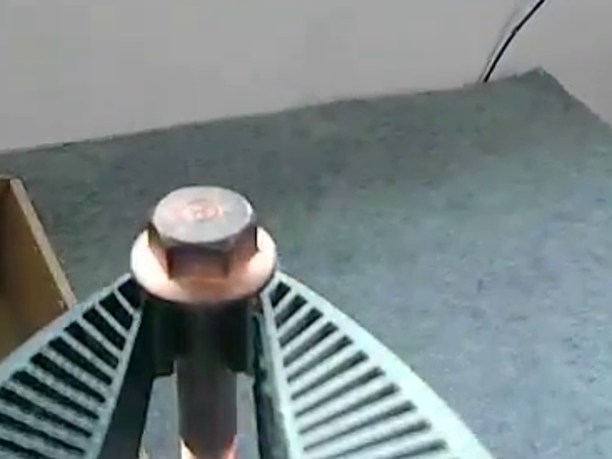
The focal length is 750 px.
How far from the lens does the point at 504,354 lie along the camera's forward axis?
43.2 cm

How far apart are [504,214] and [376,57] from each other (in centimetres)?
15.0

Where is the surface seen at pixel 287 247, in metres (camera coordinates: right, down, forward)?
(-0.011, 0.011, 0.444)

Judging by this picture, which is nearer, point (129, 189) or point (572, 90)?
point (129, 189)

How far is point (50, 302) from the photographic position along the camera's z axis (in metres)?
0.301

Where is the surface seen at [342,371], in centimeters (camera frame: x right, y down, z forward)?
(0.5, 1.8, 9.9)

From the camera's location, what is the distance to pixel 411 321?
16.94 inches

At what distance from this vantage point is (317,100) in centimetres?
57.1

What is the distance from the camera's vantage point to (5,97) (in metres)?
0.418

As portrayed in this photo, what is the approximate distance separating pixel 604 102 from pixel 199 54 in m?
0.508

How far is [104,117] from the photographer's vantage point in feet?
1.530

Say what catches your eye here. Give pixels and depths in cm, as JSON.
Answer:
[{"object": "bolt", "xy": [204, 242], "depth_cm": 11.4}]

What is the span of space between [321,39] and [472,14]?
0.148 m

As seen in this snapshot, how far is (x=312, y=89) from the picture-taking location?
1.835 ft

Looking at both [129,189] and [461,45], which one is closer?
[129,189]

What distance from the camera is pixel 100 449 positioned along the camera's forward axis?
8.8cm

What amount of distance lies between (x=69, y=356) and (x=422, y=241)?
39.8cm

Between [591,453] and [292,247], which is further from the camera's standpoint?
[292,247]
